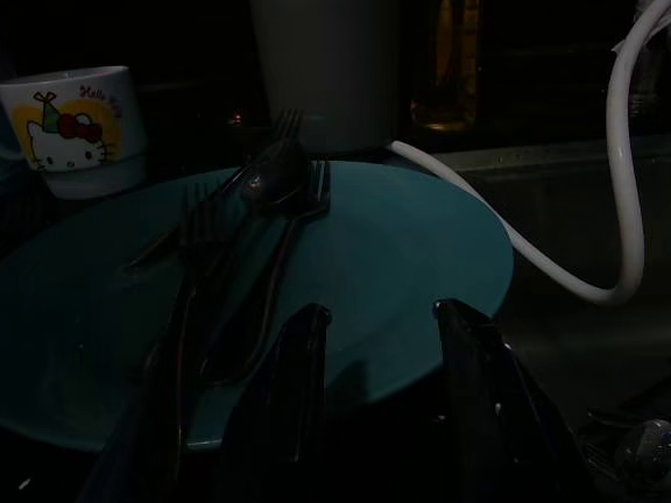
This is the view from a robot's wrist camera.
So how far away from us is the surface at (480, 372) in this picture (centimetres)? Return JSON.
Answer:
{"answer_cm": 8.1}
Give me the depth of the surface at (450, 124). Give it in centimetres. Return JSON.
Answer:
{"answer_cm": 42.5}
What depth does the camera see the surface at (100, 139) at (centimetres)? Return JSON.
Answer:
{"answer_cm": 32.6}
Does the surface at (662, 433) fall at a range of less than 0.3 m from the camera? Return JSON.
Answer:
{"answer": false}
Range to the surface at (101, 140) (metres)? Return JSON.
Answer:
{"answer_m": 0.327}
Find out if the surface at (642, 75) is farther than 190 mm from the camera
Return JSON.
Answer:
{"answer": true}
